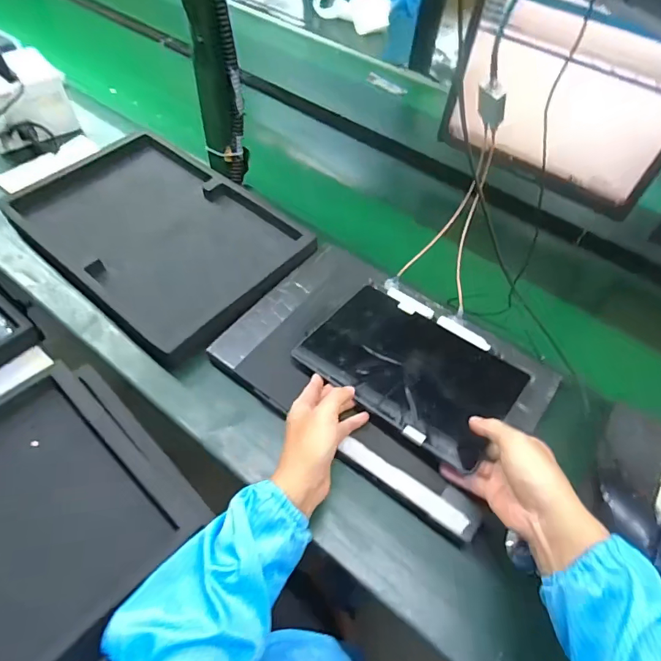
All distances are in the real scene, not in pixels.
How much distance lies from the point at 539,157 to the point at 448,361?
1.567ft

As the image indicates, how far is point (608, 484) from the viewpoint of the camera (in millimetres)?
467

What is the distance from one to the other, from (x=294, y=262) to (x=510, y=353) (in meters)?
0.330

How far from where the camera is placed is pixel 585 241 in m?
0.823

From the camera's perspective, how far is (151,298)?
0.607 metres

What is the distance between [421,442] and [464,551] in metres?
0.122

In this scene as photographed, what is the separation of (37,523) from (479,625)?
47.5cm

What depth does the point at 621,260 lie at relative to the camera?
0.806 m

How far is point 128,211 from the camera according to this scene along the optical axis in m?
0.754

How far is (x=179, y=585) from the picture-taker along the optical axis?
34.7cm

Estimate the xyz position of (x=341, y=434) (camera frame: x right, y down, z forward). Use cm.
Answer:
(1.3, 12.0, 50.9)

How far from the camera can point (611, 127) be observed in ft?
2.333

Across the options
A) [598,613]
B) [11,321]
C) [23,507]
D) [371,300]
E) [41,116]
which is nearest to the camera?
[598,613]

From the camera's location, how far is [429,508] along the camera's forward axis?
468 mm

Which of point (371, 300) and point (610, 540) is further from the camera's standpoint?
point (371, 300)

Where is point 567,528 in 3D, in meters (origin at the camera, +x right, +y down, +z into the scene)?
(0.196, 0.164, 0.356)

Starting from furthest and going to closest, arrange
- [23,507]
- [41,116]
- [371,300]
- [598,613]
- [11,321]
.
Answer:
1. [41,116]
2. [11,321]
3. [371,300]
4. [23,507]
5. [598,613]

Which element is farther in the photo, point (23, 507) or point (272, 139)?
point (272, 139)

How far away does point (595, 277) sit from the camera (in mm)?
842

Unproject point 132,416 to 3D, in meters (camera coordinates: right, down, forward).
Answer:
(-0.245, 0.108, 0.549)

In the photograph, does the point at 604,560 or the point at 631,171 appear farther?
the point at 631,171

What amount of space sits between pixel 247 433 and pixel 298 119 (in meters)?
0.702
